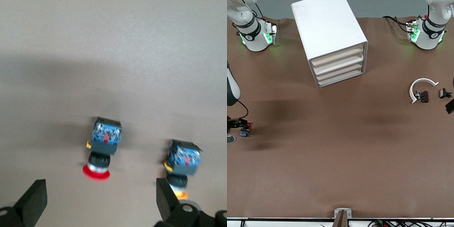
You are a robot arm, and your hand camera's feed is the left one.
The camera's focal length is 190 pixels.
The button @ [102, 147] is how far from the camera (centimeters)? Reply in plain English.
The camera sees the button @ [102, 147] at a depth of 22.6 cm.
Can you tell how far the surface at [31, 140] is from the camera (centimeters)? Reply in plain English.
The distance from the camera to the surface at [31, 140] is 25.1 cm.
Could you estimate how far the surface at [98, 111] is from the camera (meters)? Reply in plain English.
The depth of the surface at [98, 111] is 0.244 m.
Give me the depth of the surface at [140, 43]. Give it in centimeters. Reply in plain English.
The surface at [140, 43] is at a depth of 22.1 cm.
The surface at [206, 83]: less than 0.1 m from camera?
No
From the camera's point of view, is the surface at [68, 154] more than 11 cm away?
Yes
